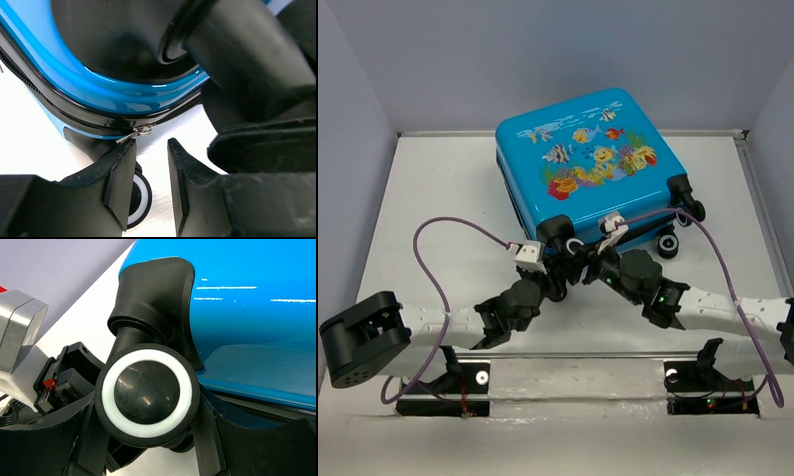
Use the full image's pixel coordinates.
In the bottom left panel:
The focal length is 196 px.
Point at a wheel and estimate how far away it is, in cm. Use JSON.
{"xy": [146, 393], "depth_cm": 10.1}
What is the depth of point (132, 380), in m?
0.104
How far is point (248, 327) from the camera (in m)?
0.106
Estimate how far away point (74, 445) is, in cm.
9.4
